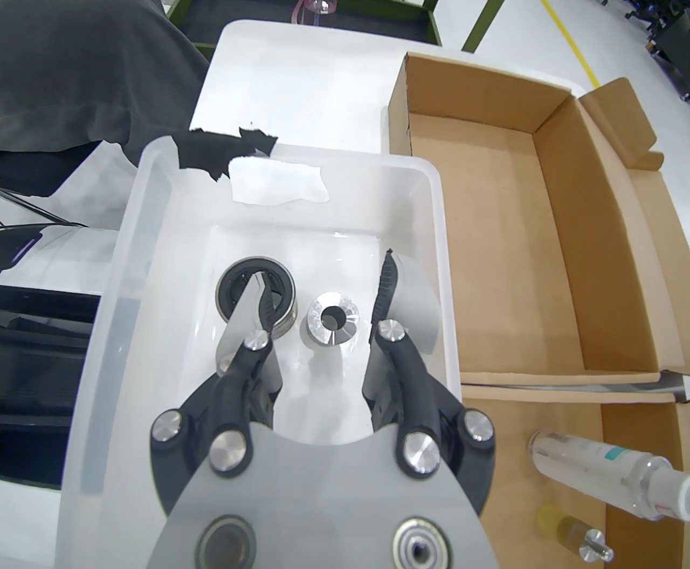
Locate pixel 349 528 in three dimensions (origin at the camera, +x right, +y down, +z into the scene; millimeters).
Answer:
(2, 48, 46)

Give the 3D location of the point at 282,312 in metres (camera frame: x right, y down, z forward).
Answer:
(-0.037, 0.024, 0.166)

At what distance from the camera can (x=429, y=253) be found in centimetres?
17.2

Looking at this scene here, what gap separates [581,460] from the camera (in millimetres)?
173

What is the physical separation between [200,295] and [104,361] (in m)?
0.110

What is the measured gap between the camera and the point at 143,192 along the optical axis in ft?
0.508

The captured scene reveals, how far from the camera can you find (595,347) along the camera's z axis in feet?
0.785

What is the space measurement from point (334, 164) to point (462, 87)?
0.233 metres

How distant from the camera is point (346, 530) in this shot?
4.6 cm

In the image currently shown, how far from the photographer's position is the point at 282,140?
0.296m

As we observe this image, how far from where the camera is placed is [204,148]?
0.553ft

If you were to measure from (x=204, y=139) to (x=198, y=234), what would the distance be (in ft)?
0.360

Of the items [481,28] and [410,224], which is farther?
[481,28]

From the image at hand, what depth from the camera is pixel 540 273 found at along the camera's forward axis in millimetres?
274

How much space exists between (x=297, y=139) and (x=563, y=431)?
16.13 inches

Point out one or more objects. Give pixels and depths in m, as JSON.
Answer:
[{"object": "steel bushing", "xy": [331, 320], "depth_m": 0.200}]

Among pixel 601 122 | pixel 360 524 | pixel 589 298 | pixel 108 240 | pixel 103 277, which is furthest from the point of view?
pixel 108 240

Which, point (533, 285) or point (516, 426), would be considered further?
point (533, 285)
